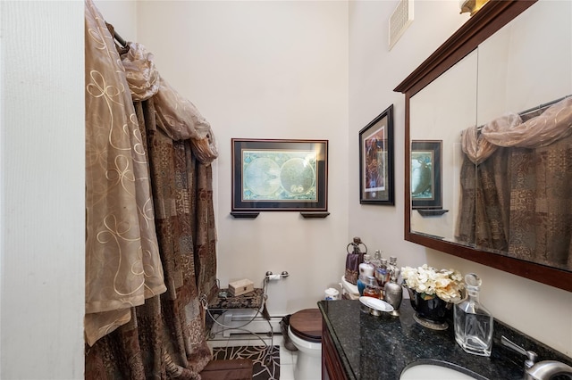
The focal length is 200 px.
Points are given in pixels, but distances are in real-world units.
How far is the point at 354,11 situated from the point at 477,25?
156 cm

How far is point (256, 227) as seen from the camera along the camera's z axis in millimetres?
1869

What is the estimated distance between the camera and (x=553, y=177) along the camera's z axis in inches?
19.0

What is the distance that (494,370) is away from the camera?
0.53m

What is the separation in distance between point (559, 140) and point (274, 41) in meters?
2.05

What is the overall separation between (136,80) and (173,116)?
244mm

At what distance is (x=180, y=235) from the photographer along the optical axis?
1232 mm

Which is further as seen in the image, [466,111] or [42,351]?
[466,111]

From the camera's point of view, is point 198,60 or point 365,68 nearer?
point 365,68

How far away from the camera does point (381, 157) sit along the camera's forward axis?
4.29ft

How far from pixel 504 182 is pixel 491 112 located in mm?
218

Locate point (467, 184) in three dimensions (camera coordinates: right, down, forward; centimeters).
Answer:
(62, -2, 68)

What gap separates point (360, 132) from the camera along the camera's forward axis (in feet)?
5.31

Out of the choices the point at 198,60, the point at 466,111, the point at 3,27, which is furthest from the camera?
the point at 198,60

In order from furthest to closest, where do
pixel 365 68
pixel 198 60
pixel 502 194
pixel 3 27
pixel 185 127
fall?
1. pixel 198 60
2. pixel 365 68
3. pixel 185 127
4. pixel 502 194
5. pixel 3 27

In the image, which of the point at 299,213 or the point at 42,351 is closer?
the point at 42,351

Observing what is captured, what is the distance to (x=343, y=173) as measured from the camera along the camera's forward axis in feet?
6.35

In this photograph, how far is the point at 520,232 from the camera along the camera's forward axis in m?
0.54

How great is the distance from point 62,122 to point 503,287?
118 centimetres

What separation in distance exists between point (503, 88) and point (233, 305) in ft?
6.20

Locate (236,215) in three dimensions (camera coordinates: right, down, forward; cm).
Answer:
(-46, 24, 184)

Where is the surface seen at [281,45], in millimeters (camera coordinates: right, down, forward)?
(-47, -1374, 1886)

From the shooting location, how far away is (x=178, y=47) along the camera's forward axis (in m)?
1.84
